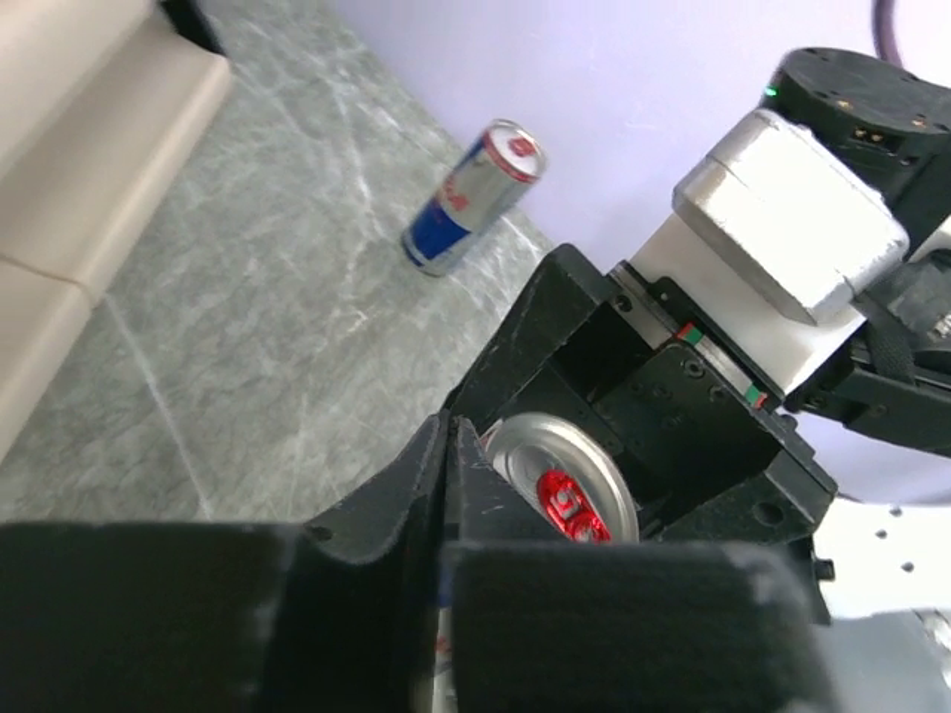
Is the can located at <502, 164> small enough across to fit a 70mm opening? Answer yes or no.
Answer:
Yes.
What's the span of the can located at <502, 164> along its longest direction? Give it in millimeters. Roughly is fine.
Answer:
137mm.
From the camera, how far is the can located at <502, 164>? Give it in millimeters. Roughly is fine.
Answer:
404mm.
